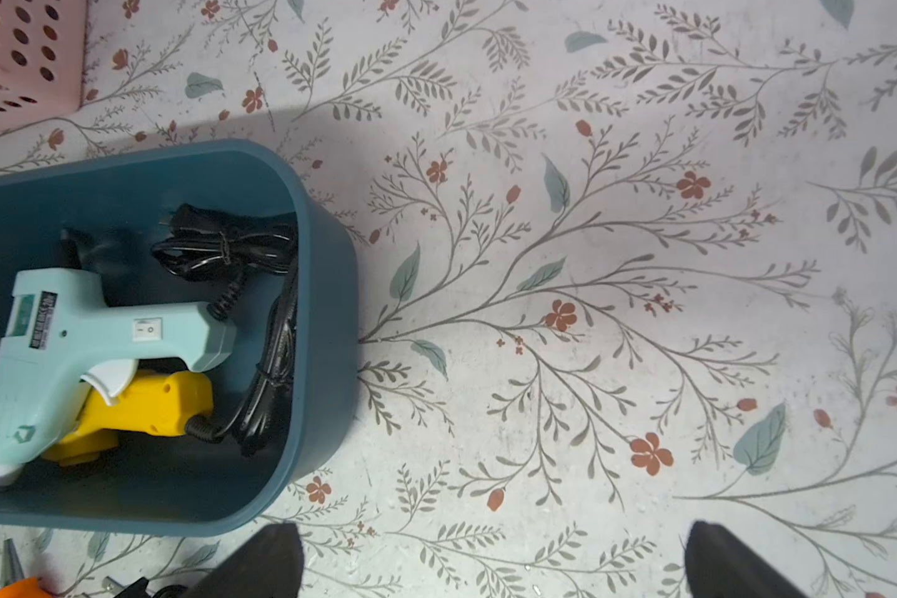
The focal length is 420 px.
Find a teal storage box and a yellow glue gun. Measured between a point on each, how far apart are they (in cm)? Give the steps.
Teal storage box: pixel (162, 487), depth ≈ 22.3 cm
Yellow glue gun: pixel (154, 408), depth ≈ 22.9 cm
Difference across the image ≈ 3.9 cm
Depth difference = 22.9 − 22.3 = 0.6 cm
Straight-line distance = √(difference across the image² + depth difference²) = √(3.9² + 0.6²) = 3.9 cm
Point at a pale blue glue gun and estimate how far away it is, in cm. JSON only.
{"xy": [75, 343], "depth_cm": 22.0}
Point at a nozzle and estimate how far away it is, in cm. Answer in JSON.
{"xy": [12, 575], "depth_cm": 27.5}
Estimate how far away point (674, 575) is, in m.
0.196
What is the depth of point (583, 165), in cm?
22.8
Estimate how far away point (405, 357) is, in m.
0.237
